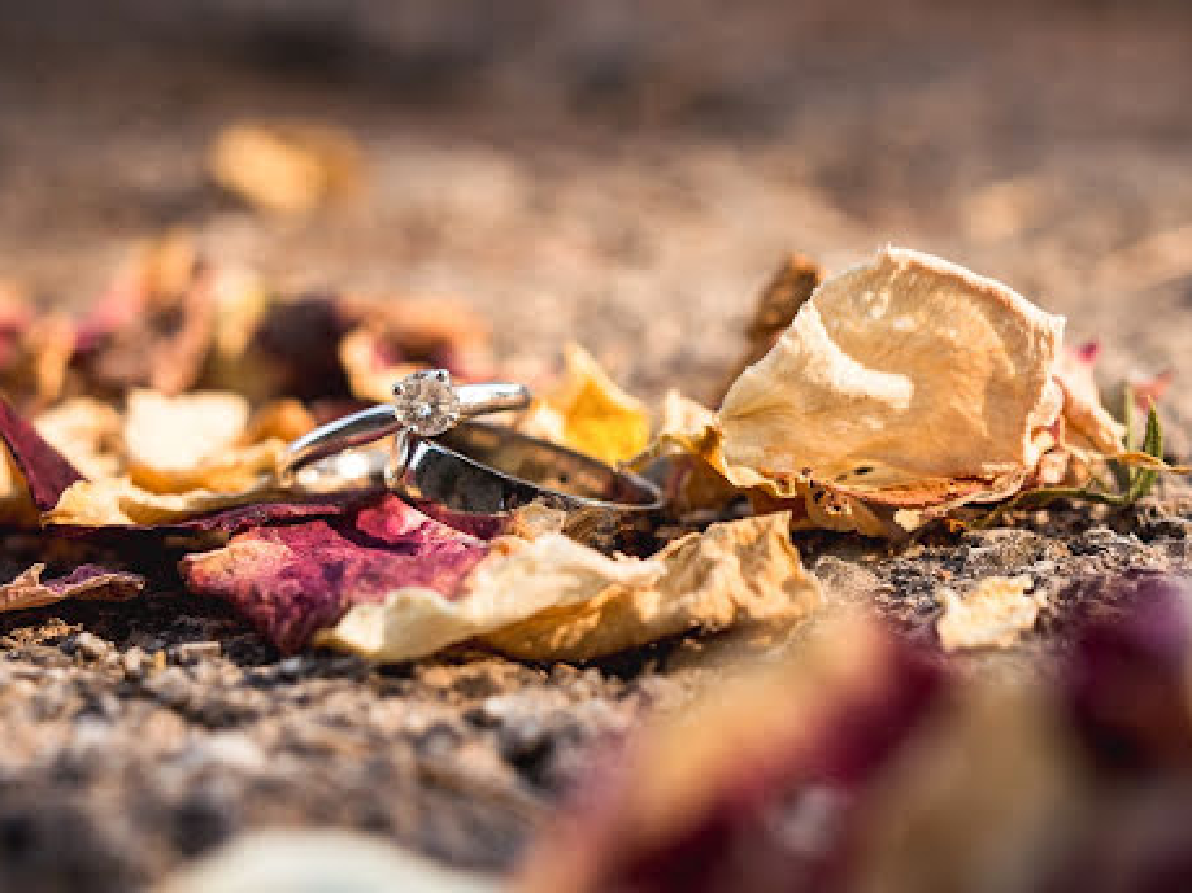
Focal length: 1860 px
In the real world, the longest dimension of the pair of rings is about 2.9 cm.
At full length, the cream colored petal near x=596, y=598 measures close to 3.4 cm.
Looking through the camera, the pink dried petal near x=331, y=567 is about 13.6 cm away.
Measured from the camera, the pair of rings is 15.9 cm away.
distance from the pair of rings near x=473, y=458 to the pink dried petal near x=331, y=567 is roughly 2.6 cm
